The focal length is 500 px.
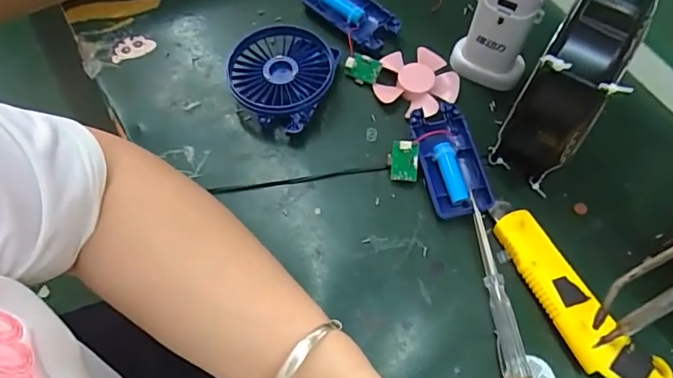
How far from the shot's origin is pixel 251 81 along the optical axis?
0.417 m

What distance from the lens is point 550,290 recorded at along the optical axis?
342 millimetres

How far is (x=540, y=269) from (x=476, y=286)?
46 mm

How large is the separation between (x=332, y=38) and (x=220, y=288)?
25.3cm

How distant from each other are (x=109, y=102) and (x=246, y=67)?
4.53 inches

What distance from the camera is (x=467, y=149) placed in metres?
0.395

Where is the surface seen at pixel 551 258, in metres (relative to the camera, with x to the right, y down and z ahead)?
(0.151, 0.049, 0.349)

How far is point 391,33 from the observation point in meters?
0.448

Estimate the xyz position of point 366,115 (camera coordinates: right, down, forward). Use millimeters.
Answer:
(25, -62, 422)

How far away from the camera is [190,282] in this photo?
287 millimetres

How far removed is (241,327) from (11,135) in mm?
159

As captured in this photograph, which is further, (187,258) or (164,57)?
(164,57)

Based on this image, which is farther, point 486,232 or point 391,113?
point 391,113

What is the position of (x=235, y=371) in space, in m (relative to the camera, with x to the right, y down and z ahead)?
(-0.060, 0.108, 0.296)

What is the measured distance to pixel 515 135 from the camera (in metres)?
0.372

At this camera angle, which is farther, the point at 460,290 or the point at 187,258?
the point at 460,290

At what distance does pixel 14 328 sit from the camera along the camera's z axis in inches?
9.02

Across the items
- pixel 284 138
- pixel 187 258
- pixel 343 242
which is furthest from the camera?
pixel 284 138

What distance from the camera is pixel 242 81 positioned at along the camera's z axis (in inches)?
16.50

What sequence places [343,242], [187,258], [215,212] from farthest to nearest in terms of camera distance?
[343,242] > [215,212] > [187,258]

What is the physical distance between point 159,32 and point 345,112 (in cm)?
18.4

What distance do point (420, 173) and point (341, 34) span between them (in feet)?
0.484

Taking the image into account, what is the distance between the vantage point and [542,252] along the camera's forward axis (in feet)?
1.153
